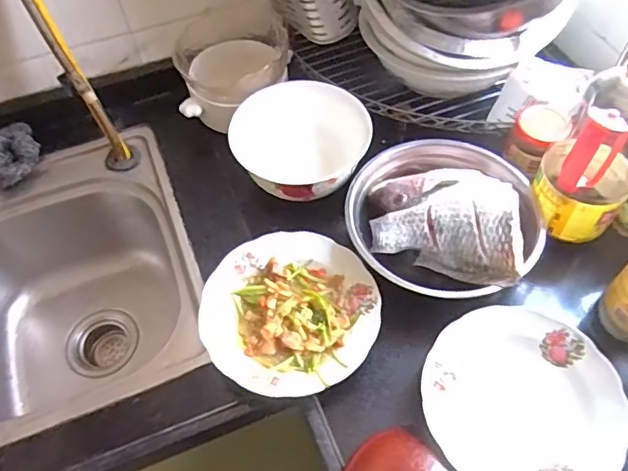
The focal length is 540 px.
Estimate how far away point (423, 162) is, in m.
0.615
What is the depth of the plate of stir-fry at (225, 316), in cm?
61.5
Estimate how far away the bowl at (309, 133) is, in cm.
72.1
